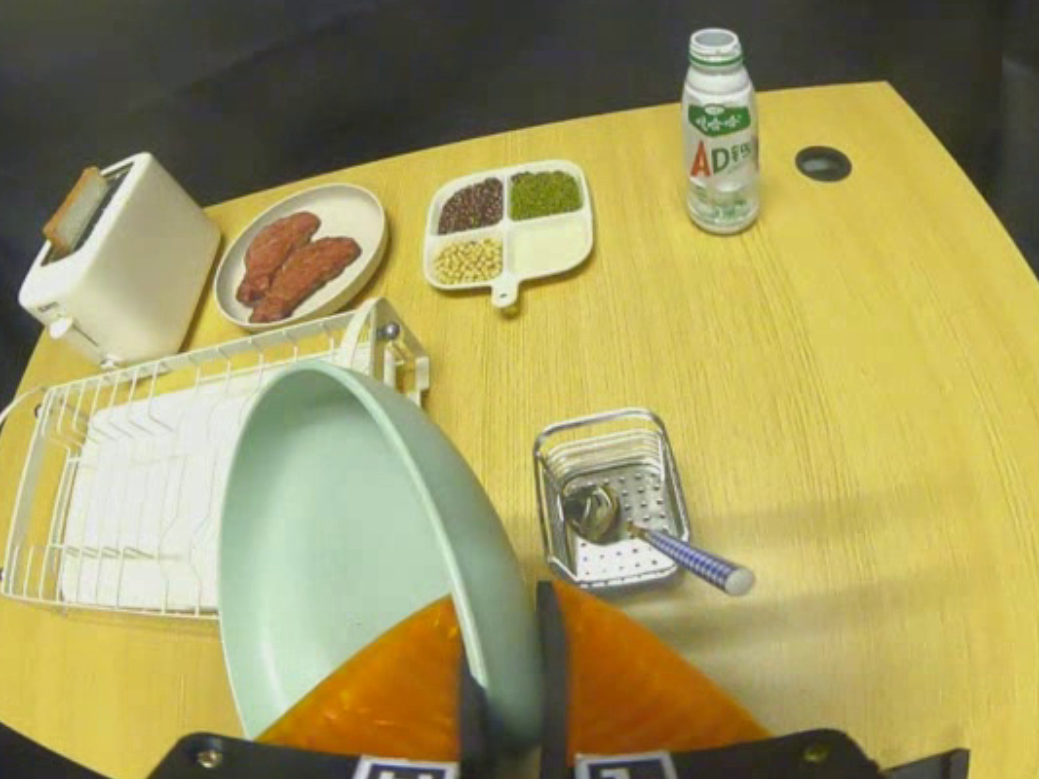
**Interpolating halfway from the small bottle located at [720, 131] toward the white toaster, is the new point to the right or left of where you started?
A) right
B) left**
B)

**If the plate located at [346, 550] is the target, which direction of camera turn would worsen the aim, right or left?
A) right
B) left**
A)

**Sweeping across the image from its right edge, which of the white toaster or the small bottle located at [720, 131] would the gripper draw level with first?
A) the white toaster
B) the small bottle**
B)

**If only the left half of the picture were kept, would the part of the plate located at [346, 550] be cropped out?
A) yes
B) no**
B)

